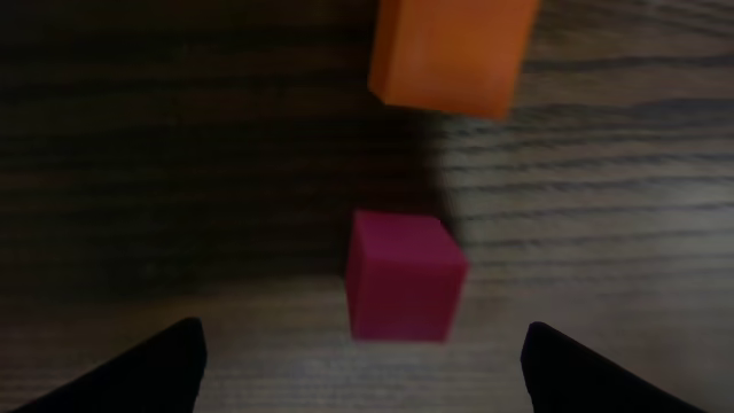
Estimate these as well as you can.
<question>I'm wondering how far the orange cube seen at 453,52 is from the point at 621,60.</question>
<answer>6.3 cm.</answer>
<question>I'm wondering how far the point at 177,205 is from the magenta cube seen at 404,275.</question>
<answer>6.4 cm.</answer>
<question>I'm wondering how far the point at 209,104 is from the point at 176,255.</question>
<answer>4.5 cm.</answer>
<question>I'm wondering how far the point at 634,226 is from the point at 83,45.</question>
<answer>16.4 cm.</answer>
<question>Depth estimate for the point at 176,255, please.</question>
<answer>10.7 cm.</answer>
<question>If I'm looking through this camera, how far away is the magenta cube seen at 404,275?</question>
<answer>8.7 cm.</answer>
